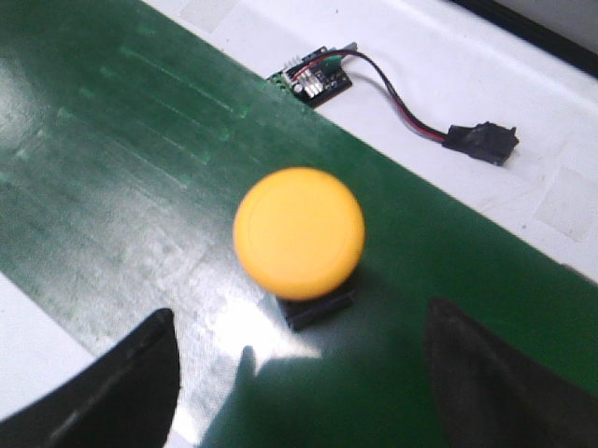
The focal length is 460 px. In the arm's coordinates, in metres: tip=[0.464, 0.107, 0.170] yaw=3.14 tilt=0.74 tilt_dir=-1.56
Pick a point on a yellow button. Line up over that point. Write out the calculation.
Yellow button: at (300, 228)
Going straight down, the gripper lands at: (310, 361)
Offset right in the picture ≈ -0.001 m
Offset up in the picture ≈ 0.034 m
Picture right, in the arm's axes = (cos(yaw), sin(yaw)) = (cos(3.14), sin(3.14)) = (-1.000, 0.002)
Picture up, in the arm's axes = (-sin(yaw), cos(yaw)) = (-0.002, -1.000)
Move = offset right × picture right + offset up × picture up = -0.001 × (-1.000, 0.002) + 0.034 × (-0.002, -1.000) = (0.001, -0.034) m
Goal = tip + move = (0.464, 0.107) + (0.001, -0.034) = (0.465, 0.073) m
Distance to move = √(0.001² + (-0.034)²) = 0.034 m
Already lined up (within 0.02 m)? 0.034 ≥ 0.02, so no
